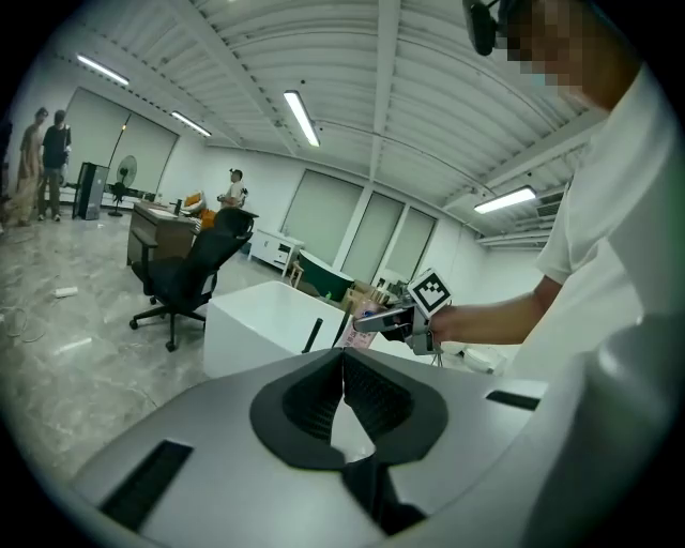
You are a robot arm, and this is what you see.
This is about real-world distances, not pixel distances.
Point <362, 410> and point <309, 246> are 391 centimeters apart.
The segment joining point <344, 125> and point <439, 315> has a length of 271 centimeters.
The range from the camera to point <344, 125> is 184 centimeters.
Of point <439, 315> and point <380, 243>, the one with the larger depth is point <380, 243>.
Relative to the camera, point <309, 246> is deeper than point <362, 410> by 375 centimeters.
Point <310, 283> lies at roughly 304 centimeters from the camera.
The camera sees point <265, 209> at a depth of 373 centimeters.
